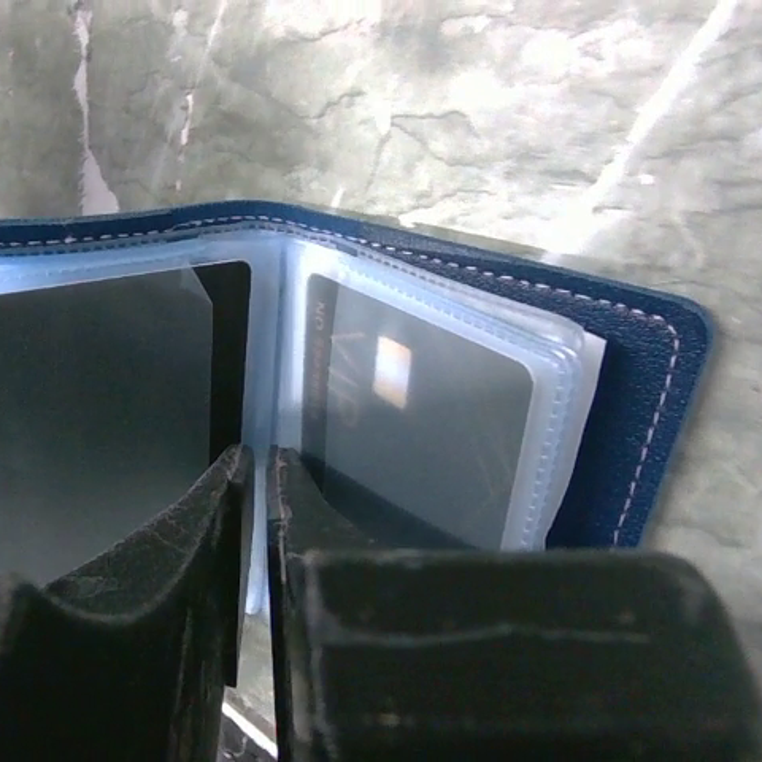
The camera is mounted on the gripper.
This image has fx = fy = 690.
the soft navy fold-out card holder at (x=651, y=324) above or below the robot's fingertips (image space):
above
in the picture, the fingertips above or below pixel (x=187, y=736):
above
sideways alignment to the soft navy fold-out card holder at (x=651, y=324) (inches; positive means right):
2.2
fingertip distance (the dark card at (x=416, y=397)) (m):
0.047
